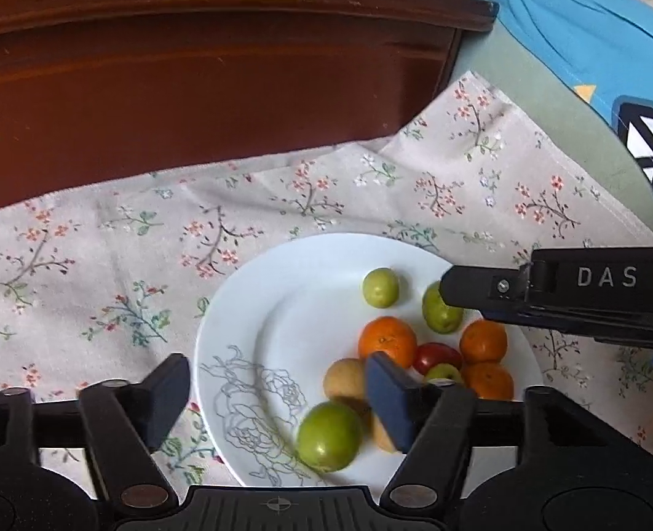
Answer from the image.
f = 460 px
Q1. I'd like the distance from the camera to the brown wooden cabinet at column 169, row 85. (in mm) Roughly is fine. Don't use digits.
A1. Two hundred seventy-one millimetres

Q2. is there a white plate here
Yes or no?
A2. Yes

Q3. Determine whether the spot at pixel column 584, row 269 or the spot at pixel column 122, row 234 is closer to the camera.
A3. The spot at pixel column 584, row 269

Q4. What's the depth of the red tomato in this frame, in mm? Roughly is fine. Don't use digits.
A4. Two hundred forty-seven millimetres

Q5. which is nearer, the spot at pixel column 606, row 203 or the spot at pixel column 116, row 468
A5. The spot at pixel column 116, row 468

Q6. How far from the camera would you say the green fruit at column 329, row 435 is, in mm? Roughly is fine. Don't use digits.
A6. One hundred ninety-seven millimetres

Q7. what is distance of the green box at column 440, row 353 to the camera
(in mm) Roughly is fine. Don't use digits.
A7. Not in view

